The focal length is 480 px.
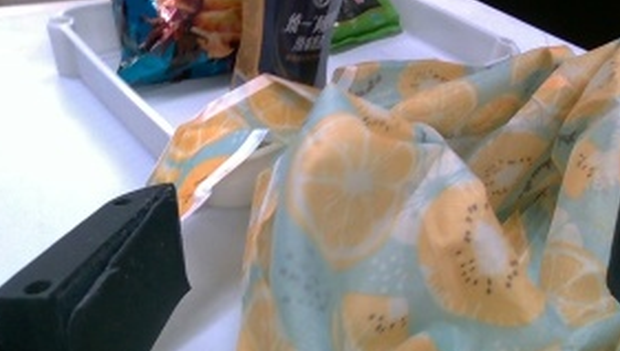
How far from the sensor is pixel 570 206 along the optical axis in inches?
7.83

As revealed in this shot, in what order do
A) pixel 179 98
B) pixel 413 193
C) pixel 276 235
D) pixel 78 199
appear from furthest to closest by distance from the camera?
1. pixel 179 98
2. pixel 78 199
3. pixel 413 193
4. pixel 276 235

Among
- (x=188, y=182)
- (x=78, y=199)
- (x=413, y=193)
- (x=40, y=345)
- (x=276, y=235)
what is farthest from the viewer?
(x=78, y=199)

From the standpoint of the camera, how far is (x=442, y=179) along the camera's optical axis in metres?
0.15

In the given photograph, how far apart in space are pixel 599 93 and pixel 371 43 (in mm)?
274

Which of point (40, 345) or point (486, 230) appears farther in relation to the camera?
point (486, 230)

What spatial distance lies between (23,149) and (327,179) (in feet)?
0.74

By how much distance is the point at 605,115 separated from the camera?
201mm

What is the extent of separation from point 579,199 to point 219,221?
16.9cm

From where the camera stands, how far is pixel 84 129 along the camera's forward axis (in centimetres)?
29.8

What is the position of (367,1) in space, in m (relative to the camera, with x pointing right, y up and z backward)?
(0.058, 0.173, -0.470)

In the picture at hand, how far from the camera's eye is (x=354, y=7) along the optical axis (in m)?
0.46

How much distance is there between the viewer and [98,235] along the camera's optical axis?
76 millimetres

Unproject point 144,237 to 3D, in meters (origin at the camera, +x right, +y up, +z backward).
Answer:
(-0.027, -0.010, -0.082)

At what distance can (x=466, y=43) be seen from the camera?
1.437 ft

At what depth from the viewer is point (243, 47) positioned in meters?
0.28

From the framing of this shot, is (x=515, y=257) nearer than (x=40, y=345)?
No

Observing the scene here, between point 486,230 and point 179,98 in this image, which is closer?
point 486,230

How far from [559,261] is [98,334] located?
184 millimetres

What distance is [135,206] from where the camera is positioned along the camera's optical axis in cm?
8.6

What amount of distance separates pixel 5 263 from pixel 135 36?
160 millimetres

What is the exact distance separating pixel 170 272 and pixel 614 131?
0.19 metres

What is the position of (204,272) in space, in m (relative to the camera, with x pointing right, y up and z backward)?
(-0.048, -0.044, -0.223)
